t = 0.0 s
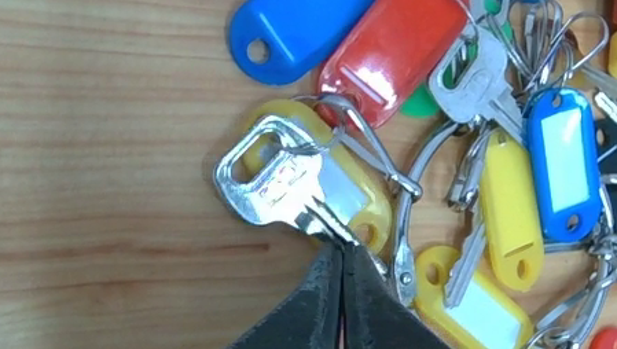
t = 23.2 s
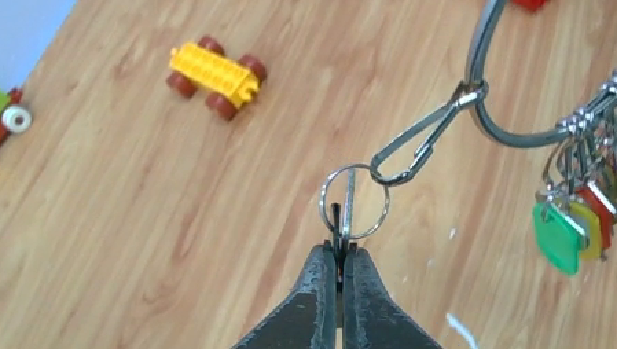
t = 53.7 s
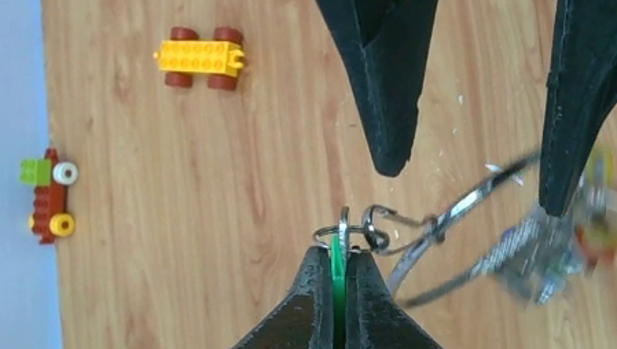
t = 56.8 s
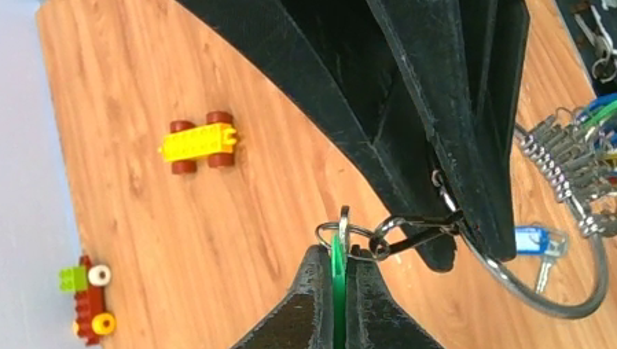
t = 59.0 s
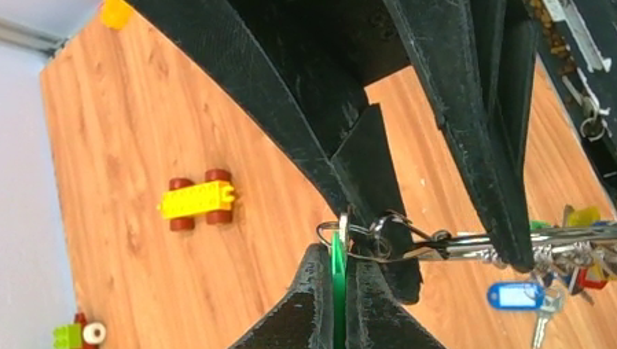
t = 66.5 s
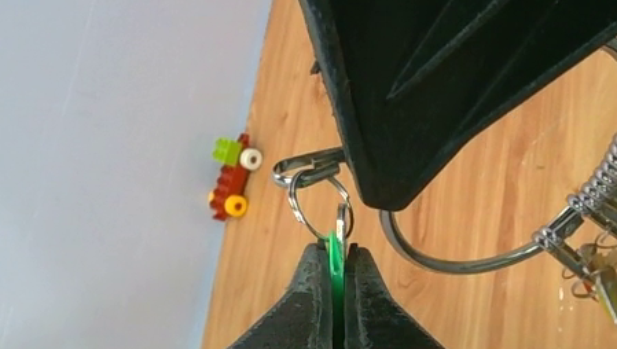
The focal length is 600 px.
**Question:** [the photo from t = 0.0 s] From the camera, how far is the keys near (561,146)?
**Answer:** 16.8 centimeters.

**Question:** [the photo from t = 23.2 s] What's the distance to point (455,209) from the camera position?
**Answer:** 42.6 centimeters.

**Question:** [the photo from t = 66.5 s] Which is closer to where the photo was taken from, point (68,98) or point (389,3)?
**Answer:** Point (389,3).

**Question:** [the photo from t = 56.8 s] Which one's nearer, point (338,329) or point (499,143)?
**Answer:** Point (338,329).

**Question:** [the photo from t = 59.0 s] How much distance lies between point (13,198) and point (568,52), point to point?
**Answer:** 76.5 centimeters.

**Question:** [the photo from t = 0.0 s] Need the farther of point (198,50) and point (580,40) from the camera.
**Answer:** Point (580,40).

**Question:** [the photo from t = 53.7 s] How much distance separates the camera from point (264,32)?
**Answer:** 60.5 centimeters.

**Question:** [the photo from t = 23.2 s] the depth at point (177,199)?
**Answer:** 54.2 centimeters.

